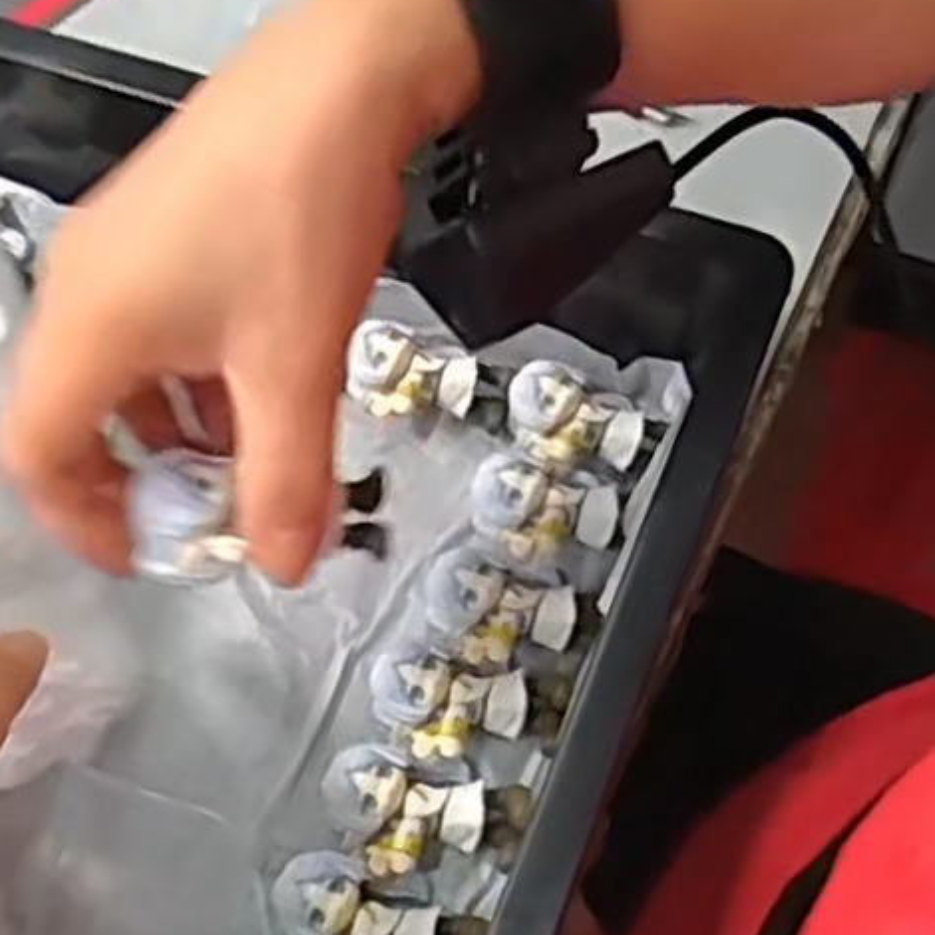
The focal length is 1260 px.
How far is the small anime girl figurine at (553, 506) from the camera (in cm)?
44.9
